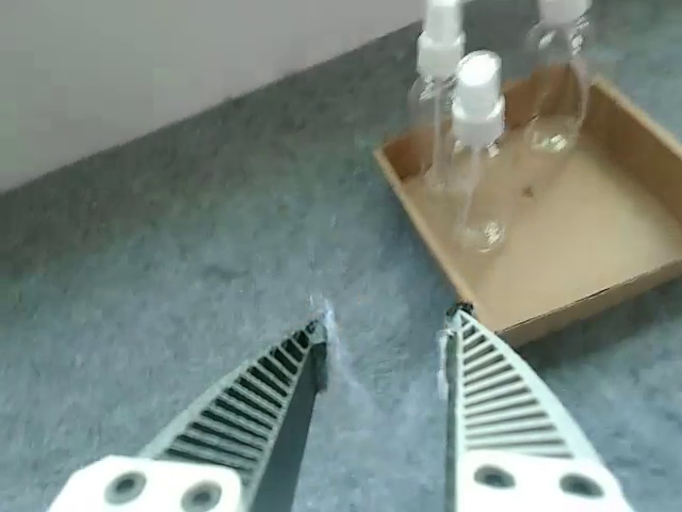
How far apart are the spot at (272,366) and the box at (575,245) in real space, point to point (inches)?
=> 9.7 inches.
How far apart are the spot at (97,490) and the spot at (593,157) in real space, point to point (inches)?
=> 13.5 inches.
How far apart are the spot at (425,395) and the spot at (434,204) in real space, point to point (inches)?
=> 5.2 inches.
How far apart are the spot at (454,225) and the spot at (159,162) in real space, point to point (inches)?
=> 10.5 inches.
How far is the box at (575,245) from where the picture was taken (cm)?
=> 29.8 centimetres.
